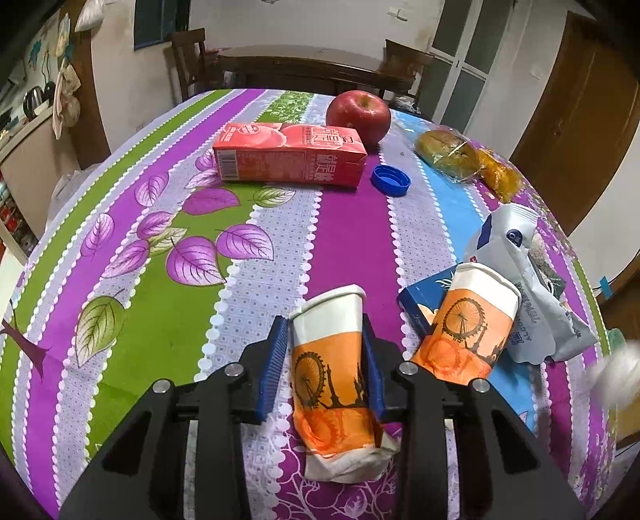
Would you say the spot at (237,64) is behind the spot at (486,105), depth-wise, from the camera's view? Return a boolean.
False
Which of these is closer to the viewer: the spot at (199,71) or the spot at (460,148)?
spot at (460,148)
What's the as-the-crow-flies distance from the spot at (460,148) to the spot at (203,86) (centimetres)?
200.7
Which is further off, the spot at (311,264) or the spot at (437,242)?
spot at (437,242)
